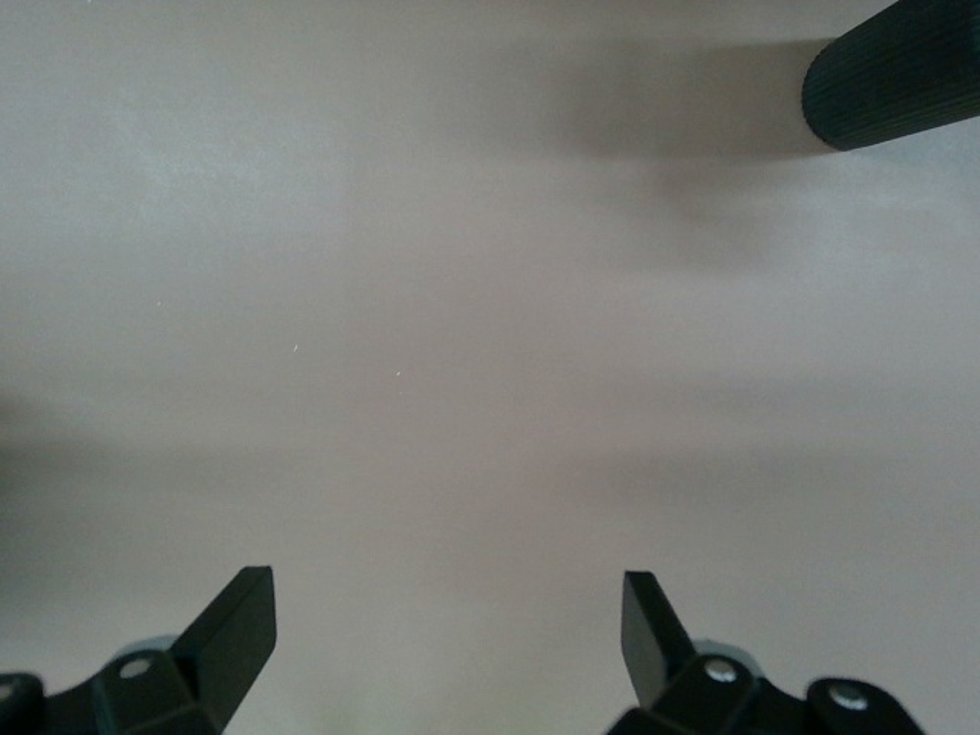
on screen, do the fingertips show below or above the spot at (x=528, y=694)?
above
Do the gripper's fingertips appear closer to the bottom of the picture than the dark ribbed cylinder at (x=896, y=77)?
yes
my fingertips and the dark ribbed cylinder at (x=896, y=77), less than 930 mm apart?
yes
